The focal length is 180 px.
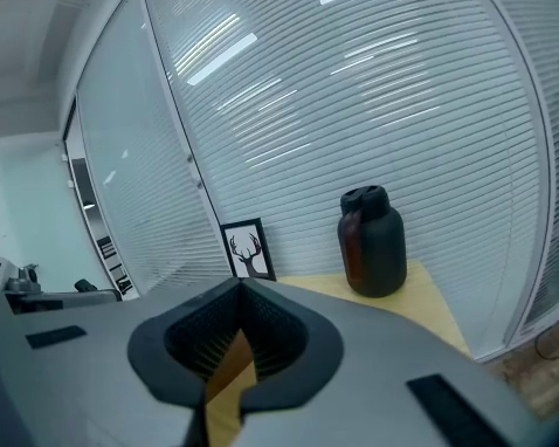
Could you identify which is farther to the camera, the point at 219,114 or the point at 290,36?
the point at 219,114

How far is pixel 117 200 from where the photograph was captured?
795mm

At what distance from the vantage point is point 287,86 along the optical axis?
38.1 centimetres

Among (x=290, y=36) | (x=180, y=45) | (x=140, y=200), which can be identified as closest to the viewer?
(x=290, y=36)

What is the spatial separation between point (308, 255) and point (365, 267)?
0.727 feet

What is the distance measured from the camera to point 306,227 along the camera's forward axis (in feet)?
1.708

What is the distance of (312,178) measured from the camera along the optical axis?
46.3 centimetres

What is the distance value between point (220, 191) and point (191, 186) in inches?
5.10

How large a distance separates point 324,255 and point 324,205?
15.4 centimetres

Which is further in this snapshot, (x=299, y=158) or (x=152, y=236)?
(x=152, y=236)

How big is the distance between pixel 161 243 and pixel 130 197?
324 millimetres

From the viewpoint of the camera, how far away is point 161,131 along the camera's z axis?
52.9 centimetres

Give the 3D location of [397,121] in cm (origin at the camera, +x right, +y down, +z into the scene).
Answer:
(29.2, -22.8, 35.2)

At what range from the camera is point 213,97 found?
0.436 m

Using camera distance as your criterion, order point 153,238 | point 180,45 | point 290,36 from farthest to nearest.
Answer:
1. point 153,238
2. point 180,45
3. point 290,36

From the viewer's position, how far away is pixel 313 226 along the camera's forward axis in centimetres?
51.4

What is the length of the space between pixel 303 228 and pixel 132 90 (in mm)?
956

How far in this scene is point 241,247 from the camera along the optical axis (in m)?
0.554

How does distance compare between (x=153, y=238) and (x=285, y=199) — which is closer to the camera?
(x=285, y=199)

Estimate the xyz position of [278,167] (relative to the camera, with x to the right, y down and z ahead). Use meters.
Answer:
(0.001, -0.154, 0.477)

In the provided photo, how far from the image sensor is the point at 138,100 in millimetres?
500

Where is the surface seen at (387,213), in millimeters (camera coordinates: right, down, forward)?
(207, -13, 325)

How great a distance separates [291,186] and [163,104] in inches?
22.98
